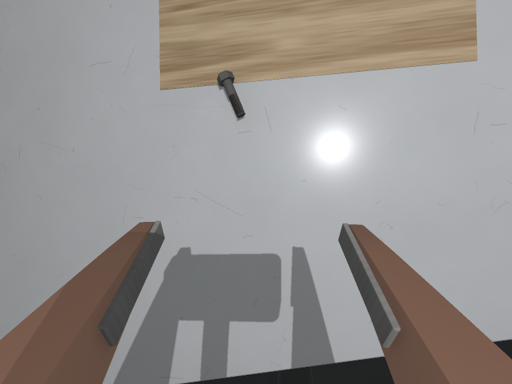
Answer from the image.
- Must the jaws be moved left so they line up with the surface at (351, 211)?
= no
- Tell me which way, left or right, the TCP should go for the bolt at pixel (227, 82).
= left
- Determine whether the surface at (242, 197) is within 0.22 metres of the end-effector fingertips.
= yes
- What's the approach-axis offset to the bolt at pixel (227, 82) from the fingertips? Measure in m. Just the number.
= 0.142
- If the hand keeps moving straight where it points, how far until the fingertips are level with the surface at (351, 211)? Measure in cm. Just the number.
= 8.0
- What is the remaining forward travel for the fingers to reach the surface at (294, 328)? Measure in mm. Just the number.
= 33
